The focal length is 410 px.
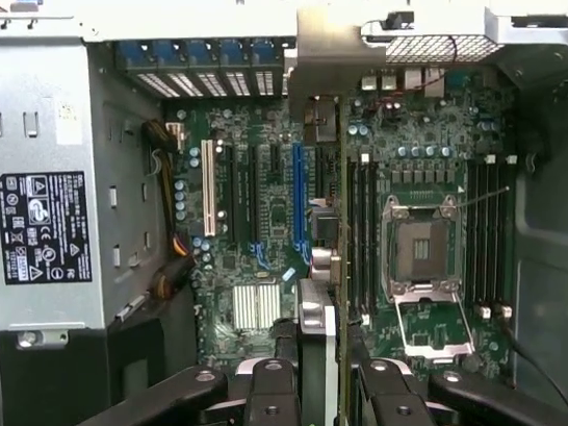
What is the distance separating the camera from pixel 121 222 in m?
0.272

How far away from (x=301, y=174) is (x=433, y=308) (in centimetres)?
18.1

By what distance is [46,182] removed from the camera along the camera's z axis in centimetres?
23.2

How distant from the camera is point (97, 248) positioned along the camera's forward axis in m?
0.237

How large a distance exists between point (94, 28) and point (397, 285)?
12.36 inches

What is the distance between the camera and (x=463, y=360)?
0.388m

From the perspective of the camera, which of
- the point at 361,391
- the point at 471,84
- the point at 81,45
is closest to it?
the point at 361,391

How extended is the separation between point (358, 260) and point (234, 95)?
0.187 metres

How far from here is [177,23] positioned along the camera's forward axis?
221 mm

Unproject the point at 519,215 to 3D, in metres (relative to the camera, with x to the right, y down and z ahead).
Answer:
(0.223, 0.002, 0.379)

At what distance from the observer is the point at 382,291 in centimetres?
38.6

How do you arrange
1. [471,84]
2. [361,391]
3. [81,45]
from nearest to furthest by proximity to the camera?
[361,391] → [81,45] → [471,84]

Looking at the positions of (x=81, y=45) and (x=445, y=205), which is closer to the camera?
(x=81, y=45)

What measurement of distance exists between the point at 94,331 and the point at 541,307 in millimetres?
352

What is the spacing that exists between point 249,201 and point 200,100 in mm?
101

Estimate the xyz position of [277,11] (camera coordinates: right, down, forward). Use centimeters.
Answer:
(-0.4, -10.9, 22.1)

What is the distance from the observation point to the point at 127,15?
0.722ft

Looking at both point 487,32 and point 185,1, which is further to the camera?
point 185,1

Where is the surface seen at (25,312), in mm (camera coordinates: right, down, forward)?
(-150, 58, 239)

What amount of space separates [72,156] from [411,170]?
0.913ft

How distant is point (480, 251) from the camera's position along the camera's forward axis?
38.2cm

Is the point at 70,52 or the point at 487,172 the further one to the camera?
the point at 487,172

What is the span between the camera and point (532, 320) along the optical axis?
1.186 feet
